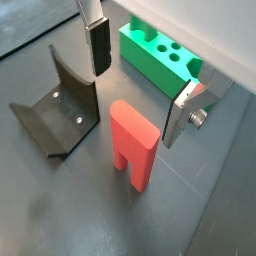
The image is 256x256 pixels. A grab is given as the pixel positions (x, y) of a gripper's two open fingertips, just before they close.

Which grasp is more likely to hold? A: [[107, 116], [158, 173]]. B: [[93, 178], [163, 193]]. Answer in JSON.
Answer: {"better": "A", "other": "misses"}

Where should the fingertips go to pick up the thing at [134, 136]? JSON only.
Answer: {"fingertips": [[108, 120], [158, 165]]}

